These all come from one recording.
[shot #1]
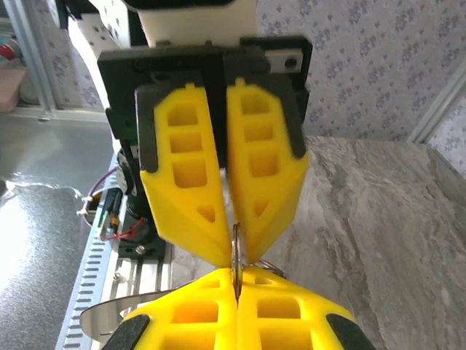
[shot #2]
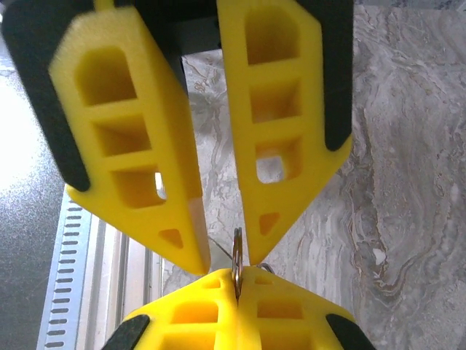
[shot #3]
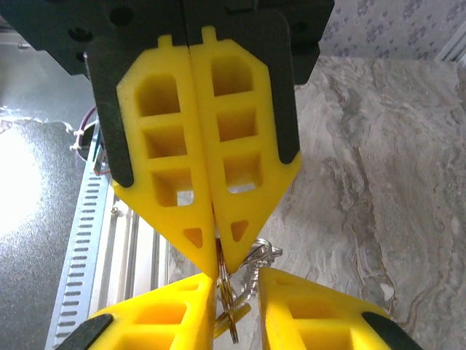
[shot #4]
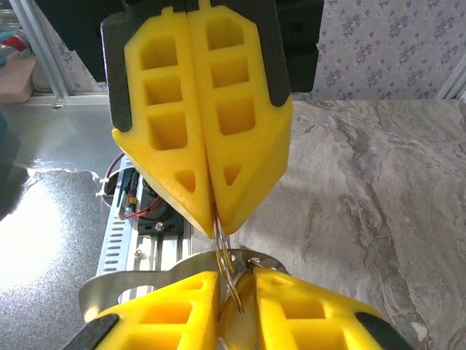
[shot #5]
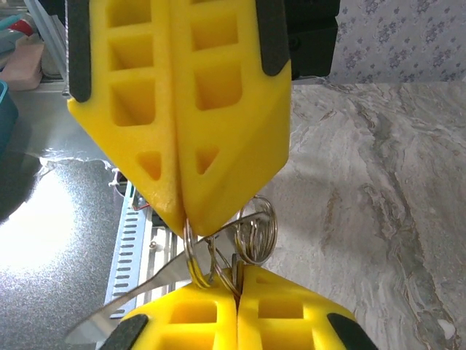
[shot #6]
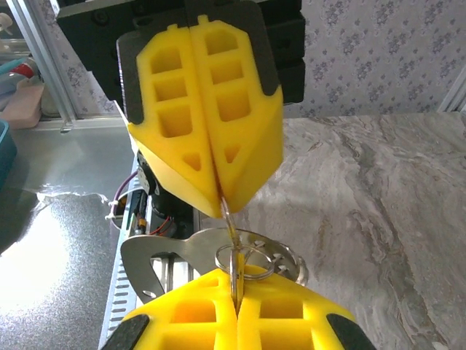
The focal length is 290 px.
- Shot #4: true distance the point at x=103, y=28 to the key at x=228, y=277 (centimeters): 8.5
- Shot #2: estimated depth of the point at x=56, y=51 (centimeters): 5.4
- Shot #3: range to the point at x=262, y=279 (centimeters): 8.3
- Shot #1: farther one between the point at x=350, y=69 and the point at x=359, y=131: point at x=359, y=131
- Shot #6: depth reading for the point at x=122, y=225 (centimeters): 47.5
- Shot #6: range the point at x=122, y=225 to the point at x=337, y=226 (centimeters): 36.4
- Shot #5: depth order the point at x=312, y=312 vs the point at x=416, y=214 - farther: point at x=416, y=214
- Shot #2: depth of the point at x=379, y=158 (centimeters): 45.3
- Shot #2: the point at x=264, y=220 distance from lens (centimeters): 6.9
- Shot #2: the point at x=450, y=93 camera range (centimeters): 53.2
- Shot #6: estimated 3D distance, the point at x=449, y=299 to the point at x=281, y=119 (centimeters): 46.1
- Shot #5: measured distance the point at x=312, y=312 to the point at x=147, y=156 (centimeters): 5.0
